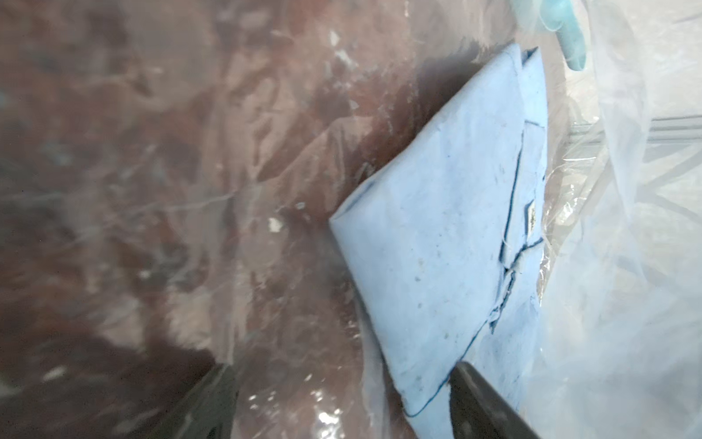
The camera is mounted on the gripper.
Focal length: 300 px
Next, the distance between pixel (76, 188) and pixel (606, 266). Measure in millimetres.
about 800 millimetres
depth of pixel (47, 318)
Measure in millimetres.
about 64 millimetres
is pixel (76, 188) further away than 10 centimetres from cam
no
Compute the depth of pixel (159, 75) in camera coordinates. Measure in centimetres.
about 7.4 centimetres
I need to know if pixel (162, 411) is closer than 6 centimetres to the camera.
no
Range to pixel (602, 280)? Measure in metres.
about 0.612 metres
